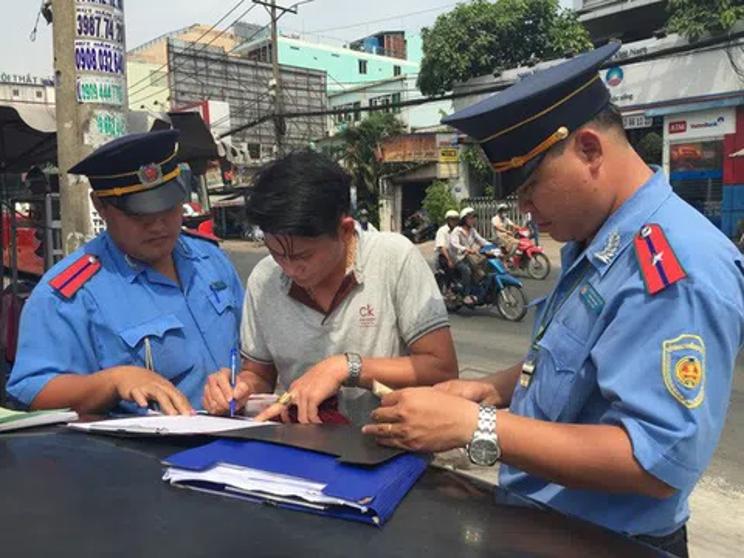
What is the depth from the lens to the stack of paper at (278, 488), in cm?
95.8
